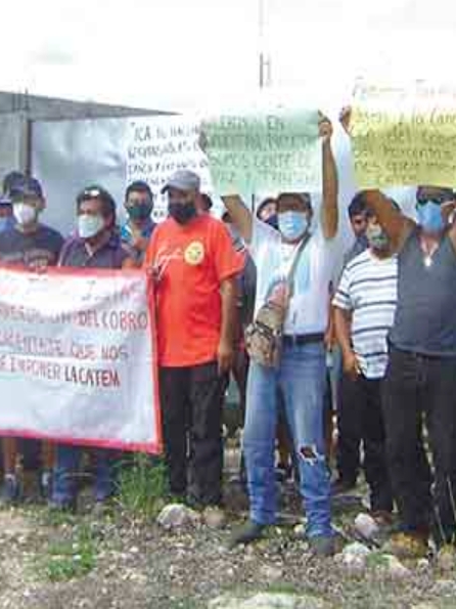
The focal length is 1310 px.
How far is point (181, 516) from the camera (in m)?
6.668
